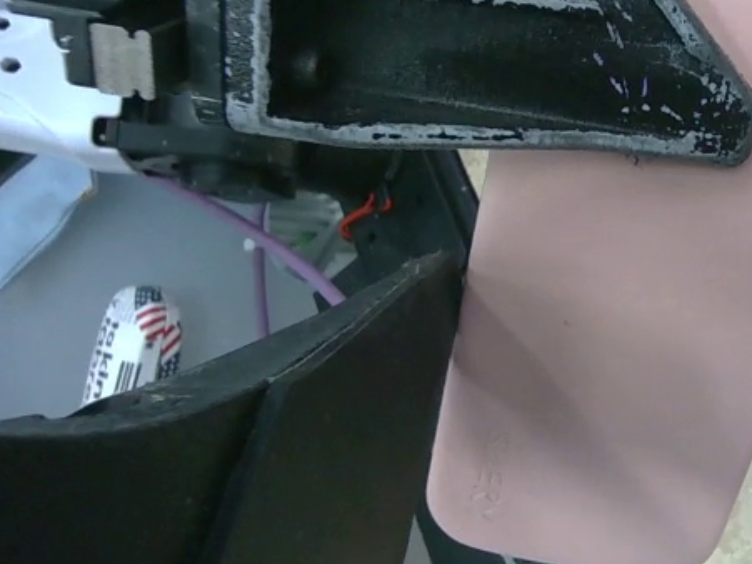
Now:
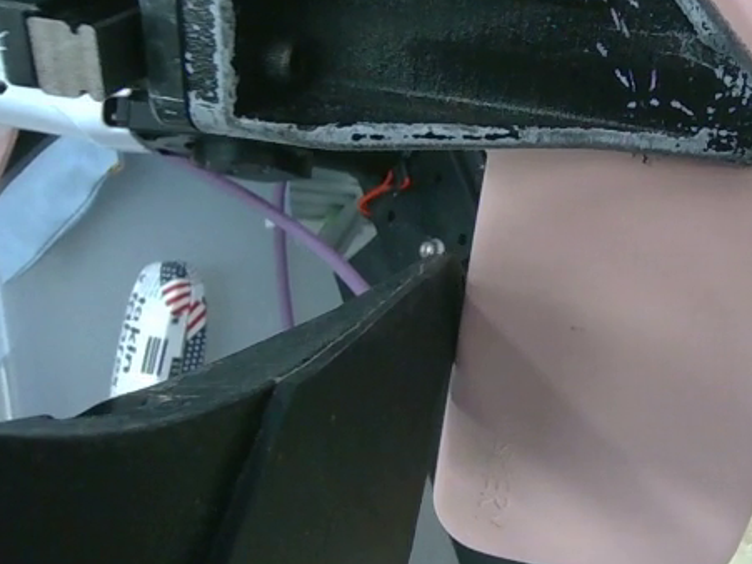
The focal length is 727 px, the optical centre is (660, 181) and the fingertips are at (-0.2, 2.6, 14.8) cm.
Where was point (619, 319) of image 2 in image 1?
[611, 316]
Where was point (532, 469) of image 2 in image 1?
[525, 462]
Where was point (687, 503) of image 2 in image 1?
[676, 496]
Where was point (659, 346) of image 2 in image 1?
[648, 340]
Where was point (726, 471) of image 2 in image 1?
[714, 460]
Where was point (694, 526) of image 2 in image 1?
[682, 520]
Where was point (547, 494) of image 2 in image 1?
[539, 487]
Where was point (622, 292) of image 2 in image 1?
[614, 290]
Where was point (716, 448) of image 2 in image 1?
[700, 437]
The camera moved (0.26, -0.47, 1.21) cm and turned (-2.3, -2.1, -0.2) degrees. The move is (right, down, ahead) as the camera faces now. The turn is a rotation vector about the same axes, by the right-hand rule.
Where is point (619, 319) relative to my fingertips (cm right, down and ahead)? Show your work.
Same point in image 1: (611, 316)
Lens distortion: small
Without the rotation = (611, 316) rotated by (2.3, 2.1, 0.2) degrees = (638, 286)
Shift in y = 286 - 319 = -33 px
Pixels from centre = 286 - 181 = 105 px
Depth = (focal length * move down - pixels from centre * move ahead) / shift = (727 * (-0.47) - 105 * 1.21) / (-33) = (-341.69 - 127.05) / (-33) = -468.74 / (-33) = 14.2 cm
Right of the camera = (x - centre x) * depth / focal length = (619 - 660) * 14.2 / 727 = -0.8 cm
Down from the camera = (y - centre y) * depth / focal length = (319 - 181) * 14.2 / 727 = 2.7 cm
From the fingertips = (right, down, depth) - fingertips = (-0.8, 2.7, 14.2) - (-0.2, 2.6, 14.8) = (-0.6, 0.1, -0.6) cm
Between the fingers? yes
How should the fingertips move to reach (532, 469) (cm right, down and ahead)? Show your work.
Same point in image 1: (525, 462)
Lens distortion: small
Without the rotation = (525, 462) rotated by (2.3, 2.1, 0.2) degrees = (553, 427)
Shift in y = 427 - 469 = -42 px
Pixels from centre = 427 - 181 = 246 px
Depth = (focal length * move down - pixels from centre * move ahead) / shift = (727 * (-0.47) - 246 * 1.21) / (-42) = (-341.69 - 297.66) / (-42) = -639.35 / (-42) = 15.2 cm
Right of the camera = (x - centre x) * depth / focal length = (532 - 660) * 15.2 / 727 = -2.7 cm
Down from the camera = (y - centre y) * depth / focal length = (469 - 181) * 15.2 / 727 = 6.0 cm
From the fingertips = (right, down, depth) - fingertips = (-2.7, 6.0, 15.2) - (-0.2, 2.6, 14.8) = (-2.5, 3.4, 0.4) cm
Between the fingers? no
